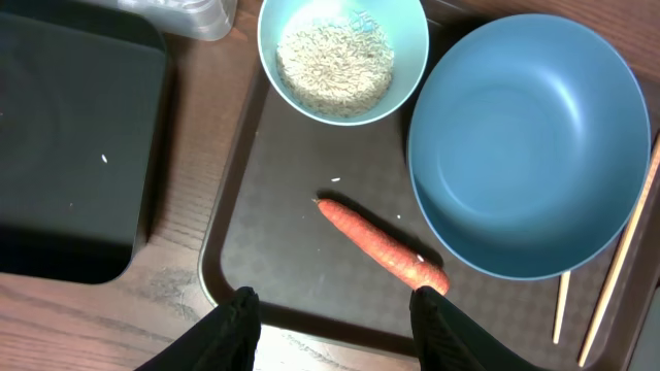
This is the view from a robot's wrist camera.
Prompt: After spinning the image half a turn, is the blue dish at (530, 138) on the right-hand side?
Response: No.

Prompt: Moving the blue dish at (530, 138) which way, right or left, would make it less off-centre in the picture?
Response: Left.

